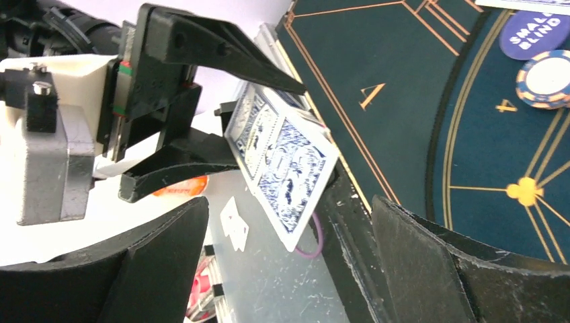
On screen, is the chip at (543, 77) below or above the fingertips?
The chip at (543, 77) appears above the fingertips in the shot.
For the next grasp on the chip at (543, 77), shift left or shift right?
Looks like right.
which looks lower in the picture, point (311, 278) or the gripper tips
In the picture, point (311, 278) appears lower than the gripper tips.
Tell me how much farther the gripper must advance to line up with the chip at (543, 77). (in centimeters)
12.4 cm forward.
